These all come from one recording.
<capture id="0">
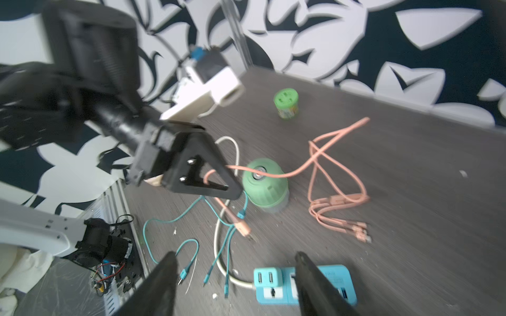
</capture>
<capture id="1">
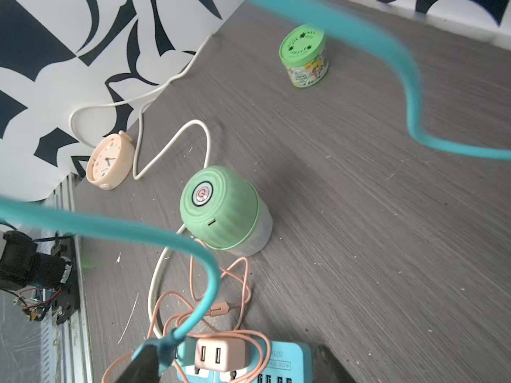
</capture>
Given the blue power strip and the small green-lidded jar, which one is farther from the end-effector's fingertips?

the small green-lidded jar

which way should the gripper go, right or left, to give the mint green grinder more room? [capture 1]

right

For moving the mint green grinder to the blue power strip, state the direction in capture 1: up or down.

down

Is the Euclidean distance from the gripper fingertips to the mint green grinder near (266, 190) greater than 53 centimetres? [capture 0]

no

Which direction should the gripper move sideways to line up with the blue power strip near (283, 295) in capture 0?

right

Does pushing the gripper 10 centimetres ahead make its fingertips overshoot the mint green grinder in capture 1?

no

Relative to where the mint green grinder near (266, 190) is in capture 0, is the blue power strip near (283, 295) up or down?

down

